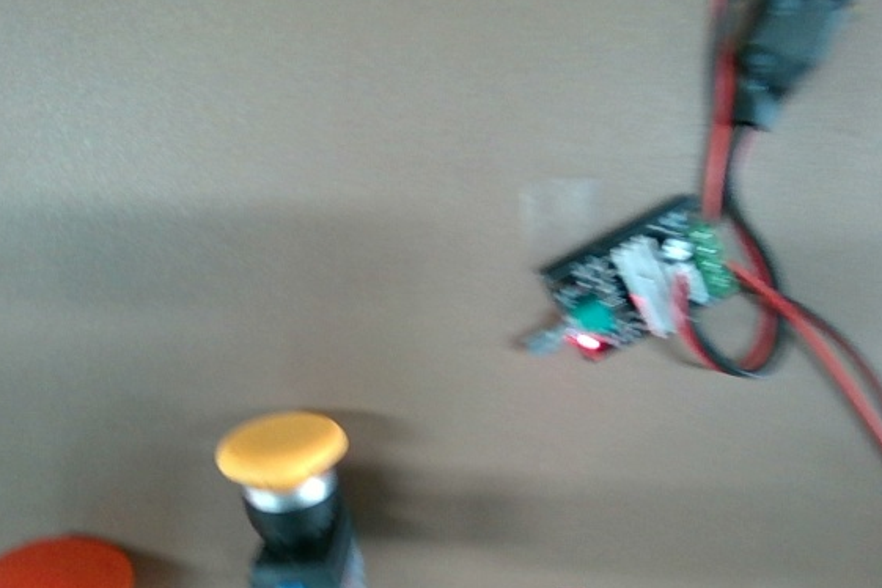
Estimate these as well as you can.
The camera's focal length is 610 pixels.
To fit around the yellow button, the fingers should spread 3.9 cm.
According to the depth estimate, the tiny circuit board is 18.7 cm from the camera.
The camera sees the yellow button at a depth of 18.6 cm.
